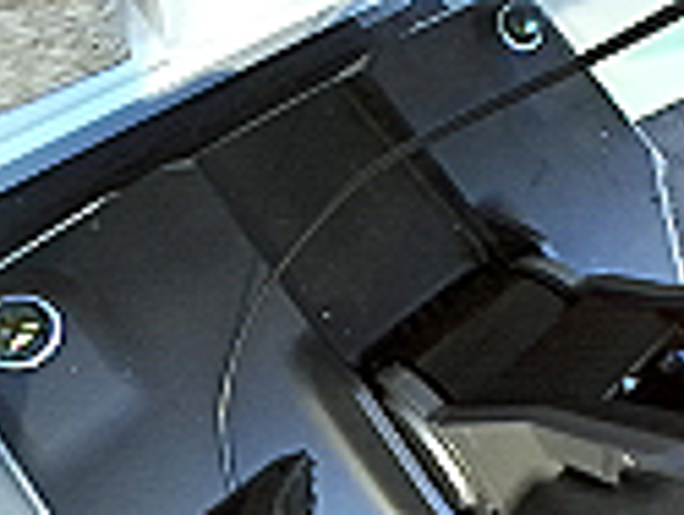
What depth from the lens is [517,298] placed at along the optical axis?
1.223ft

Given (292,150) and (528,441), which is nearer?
(528,441)

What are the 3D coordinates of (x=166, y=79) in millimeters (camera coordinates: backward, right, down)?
(-633, -217, -222)

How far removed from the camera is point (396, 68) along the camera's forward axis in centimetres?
49.5

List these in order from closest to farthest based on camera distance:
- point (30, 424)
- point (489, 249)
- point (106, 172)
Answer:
point (30, 424), point (489, 249), point (106, 172)

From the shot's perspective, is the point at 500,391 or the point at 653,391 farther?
the point at 500,391

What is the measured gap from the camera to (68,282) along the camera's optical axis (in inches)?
15.33

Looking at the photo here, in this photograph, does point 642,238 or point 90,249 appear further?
point 642,238

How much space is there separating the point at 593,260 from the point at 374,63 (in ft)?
0.97

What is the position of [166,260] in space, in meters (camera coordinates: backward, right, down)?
(-0.408, -0.141, 0.002)

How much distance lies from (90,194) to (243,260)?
34.1 cm

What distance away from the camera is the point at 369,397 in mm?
365

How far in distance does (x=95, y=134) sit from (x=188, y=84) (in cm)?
13.3

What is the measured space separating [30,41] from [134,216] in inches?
8.55

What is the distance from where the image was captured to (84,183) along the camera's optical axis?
649 millimetres

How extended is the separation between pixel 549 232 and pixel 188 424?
37.2cm

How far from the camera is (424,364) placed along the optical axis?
1.160 ft

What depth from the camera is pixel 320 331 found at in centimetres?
43.8

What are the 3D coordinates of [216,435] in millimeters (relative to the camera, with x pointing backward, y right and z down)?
(-380, -96, 137)

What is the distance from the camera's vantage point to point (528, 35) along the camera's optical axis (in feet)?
1.71

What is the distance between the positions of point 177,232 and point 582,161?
41.0cm

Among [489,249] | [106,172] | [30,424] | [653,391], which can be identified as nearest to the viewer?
[653,391]

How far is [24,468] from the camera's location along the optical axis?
0.35m
